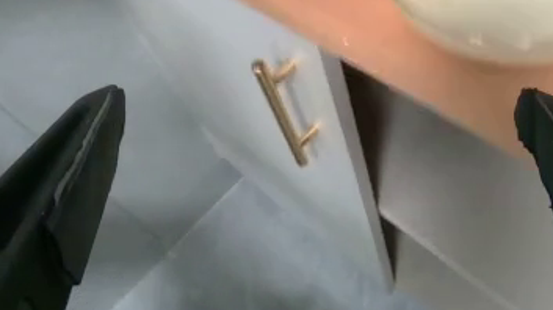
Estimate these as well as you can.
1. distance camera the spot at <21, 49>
0.655 m
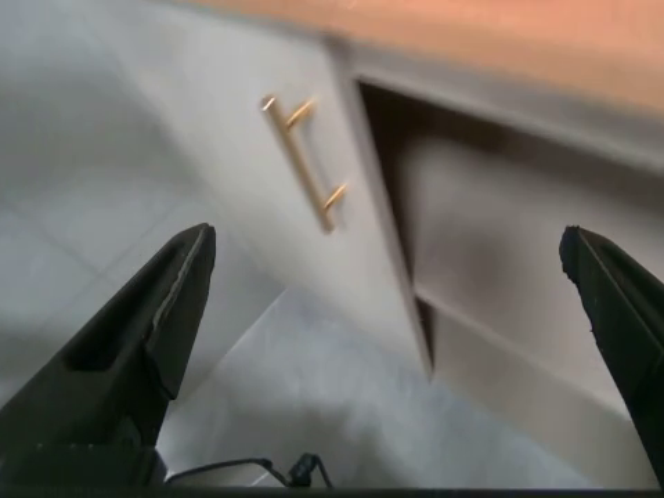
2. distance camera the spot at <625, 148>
0.183 m
